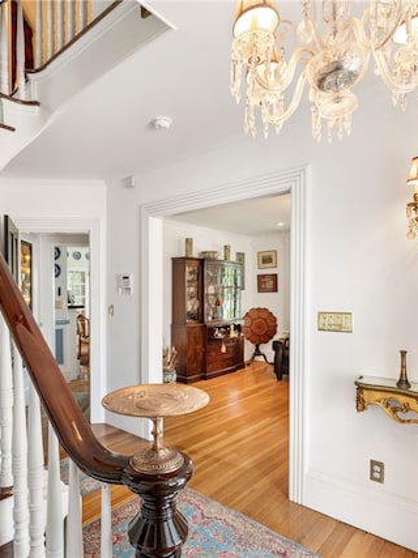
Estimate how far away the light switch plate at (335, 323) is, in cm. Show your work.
Edges: (317, 322), (353, 322)
Physical size ~ 21.7 cm
Apparent size = 353 - 317 = 36 px
Focal length ~ 350 px
Distance = focal length * physical size / apparent size = 350 * 21.7 / 36 = 211.0 cm
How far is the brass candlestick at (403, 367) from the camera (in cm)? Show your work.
Edges: (403, 349), (403, 389)
Physical size ~ 20.5 cm
Apparent size = 389 - 349 = 40 px
Distance = focal length * physical size / apparent size = 350 * 20.5 / 40 = 179.4 cm
